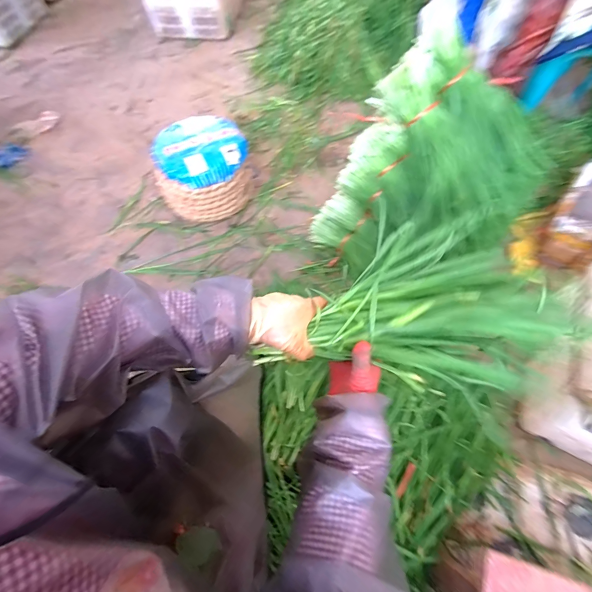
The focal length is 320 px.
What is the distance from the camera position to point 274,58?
1.512 m

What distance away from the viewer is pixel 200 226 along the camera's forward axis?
115.6 cm

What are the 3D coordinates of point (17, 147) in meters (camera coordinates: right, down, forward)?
(-1.096, -0.586, 1.255)

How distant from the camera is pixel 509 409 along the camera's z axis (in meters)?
0.874

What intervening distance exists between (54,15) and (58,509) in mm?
2559

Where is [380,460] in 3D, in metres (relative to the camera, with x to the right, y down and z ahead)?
(0.099, 0.192, 0.377)

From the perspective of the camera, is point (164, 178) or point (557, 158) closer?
point (164, 178)

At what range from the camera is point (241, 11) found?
5.948 ft

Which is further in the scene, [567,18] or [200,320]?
[567,18]

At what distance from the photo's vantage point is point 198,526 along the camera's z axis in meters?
0.449

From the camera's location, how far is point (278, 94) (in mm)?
1449

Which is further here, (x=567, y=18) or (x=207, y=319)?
(x=567, y=18)

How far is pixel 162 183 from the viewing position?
1025 mm

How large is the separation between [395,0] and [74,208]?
1.709 meters

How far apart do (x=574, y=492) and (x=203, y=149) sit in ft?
4.374

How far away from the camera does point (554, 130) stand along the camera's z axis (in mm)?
1298

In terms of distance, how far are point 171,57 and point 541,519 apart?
2.252m

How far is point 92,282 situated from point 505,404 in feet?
3.310

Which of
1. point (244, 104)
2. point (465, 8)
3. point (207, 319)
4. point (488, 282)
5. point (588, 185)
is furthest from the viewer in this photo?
point (244, 104)

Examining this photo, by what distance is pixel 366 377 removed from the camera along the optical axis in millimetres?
390

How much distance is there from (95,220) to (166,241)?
0.987ft

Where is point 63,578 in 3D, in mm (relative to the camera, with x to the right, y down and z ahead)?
(-158, 192, 226)

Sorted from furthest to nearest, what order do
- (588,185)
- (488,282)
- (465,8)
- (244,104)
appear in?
(244,104) → (465,8) → (588,185) → (488,282)
